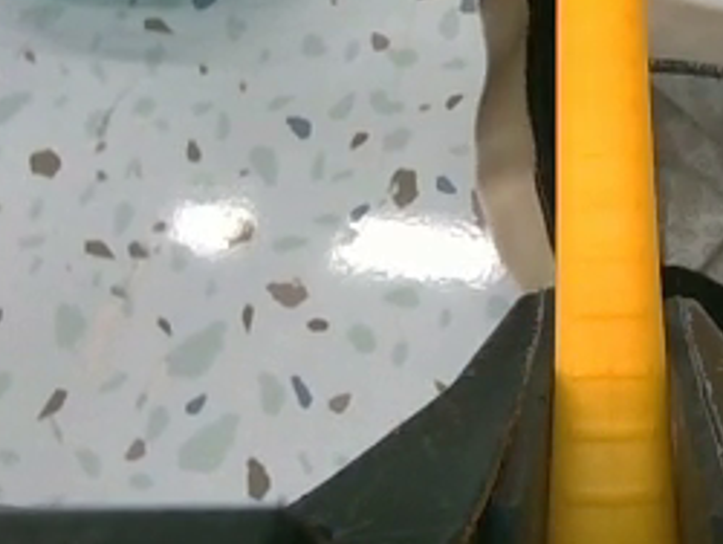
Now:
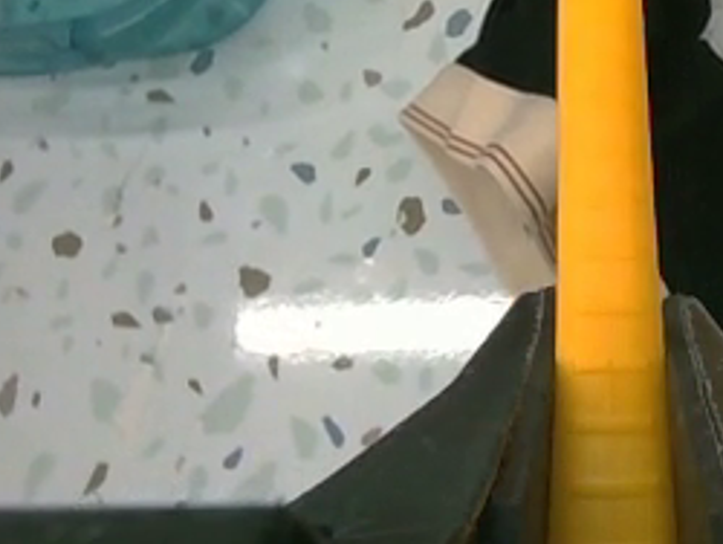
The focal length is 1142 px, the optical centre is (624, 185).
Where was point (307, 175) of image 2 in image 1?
[302, 130]
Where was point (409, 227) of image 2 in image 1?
[400, 198]
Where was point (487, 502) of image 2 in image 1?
on the gripper
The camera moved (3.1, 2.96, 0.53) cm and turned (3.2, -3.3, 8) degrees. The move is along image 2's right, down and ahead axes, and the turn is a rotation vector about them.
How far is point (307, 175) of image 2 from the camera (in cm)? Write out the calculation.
In image 1: (302, 130)
Lens distortion: small
Without the rotation = (302, 130) rotated by (-3.2, 3.3, -8) degrees = (372, 234)
Disparity in x = 372 - 307 = 65 px
Pixels from centre = 372 - 624 = -252 px
Depth = (focal length * move right - pixels from centre * move ahead) / disparity = (1142 * 3.1 - (-252) * 0.53) / 65 = (3540.2 - (-133.56)) / 65 = 3673.76 / 65 = 56.5 cm
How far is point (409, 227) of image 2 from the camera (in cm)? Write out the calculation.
In image 1: (400, 198)
Lens distortion: small
Without the rotation = (400, 198) rotated by (-3.2, 3.3, -8) degrees = (475, 288)
Disparity in x = 475 - 409 = 66 px
Pixels from centre = 475 - 624 = -149 px
Depth = (focal length * move right - pixels from centre * move ahead) / disparity = (1142 * 3.1 - (-149) * 0.53) / 66 = (3540.2 - (-78.97)) / 66 = 3619.17 / 66 = 54.8 cm
